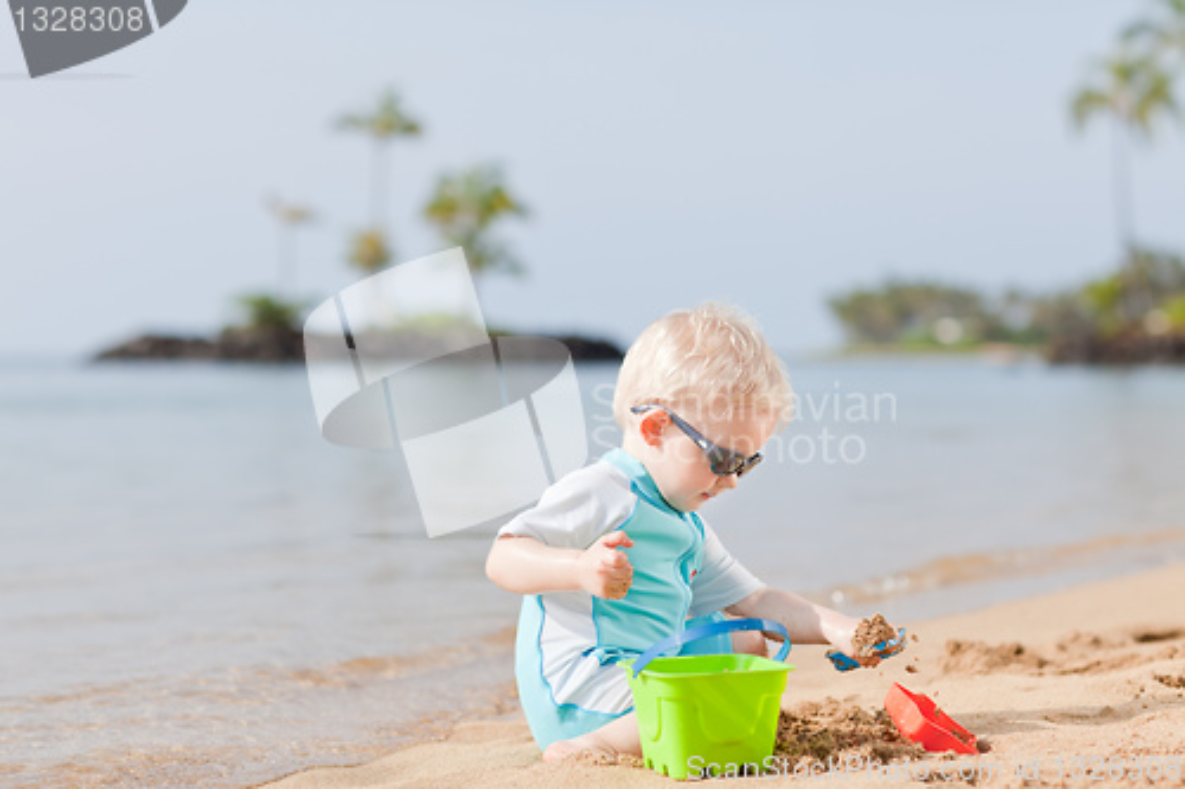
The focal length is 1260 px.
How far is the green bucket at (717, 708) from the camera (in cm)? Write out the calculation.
Endpoints: (621, 665), (793, 666)
Physical size: about 30.5 cm
Apparent size = sqrt((793 - 621)^2 + (666 - 665)^2) = 172 px
Distance from the camera = focal length * physical size / apparent size = 1260 * 30.5 / 172 = 223.4 cm
